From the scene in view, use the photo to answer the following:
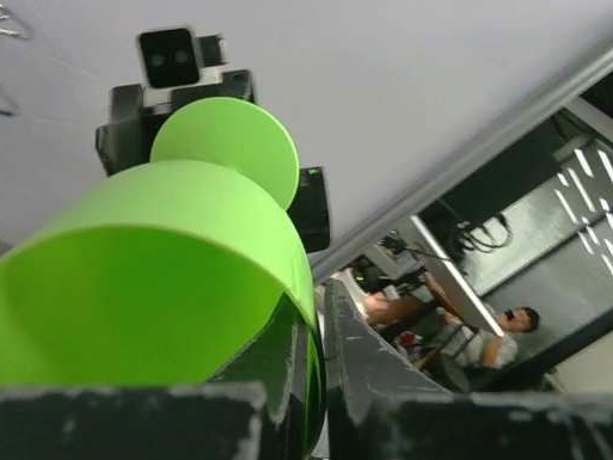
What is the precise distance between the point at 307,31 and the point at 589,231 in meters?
4.194

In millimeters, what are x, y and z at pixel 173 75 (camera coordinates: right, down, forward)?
(-96, -112, 378)

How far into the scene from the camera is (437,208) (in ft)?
3.269

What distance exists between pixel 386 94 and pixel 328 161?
12.9 centimetres

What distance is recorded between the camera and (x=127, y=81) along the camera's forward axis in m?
0.650

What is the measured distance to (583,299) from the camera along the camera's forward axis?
12.698 feet

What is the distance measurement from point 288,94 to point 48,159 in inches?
12.93

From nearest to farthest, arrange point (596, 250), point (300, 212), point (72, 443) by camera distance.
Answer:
point (72, 443) < point (300, 212) < point (596, 250)

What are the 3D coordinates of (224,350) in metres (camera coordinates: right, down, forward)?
(-0.026, 0.039, 0.168)

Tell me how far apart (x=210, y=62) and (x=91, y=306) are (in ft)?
0.927

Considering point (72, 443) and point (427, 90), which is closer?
point (72, 443)

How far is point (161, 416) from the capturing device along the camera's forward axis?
3.4 centimetres

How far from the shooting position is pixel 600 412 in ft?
0.107

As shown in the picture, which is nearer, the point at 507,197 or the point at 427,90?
the point at 427,90

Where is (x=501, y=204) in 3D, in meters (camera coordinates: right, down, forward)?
(0.381, -0.049, 0.993)

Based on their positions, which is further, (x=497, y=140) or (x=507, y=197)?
(x=507, y=197)

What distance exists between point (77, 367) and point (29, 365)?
0.014m

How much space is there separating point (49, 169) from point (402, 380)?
2.375 feet

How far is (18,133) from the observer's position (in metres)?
0.662

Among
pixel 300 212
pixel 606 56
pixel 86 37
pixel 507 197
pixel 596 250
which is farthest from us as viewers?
pixel 596 250

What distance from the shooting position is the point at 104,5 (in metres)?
0.595

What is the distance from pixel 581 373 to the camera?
3.686m

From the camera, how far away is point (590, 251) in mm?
4037
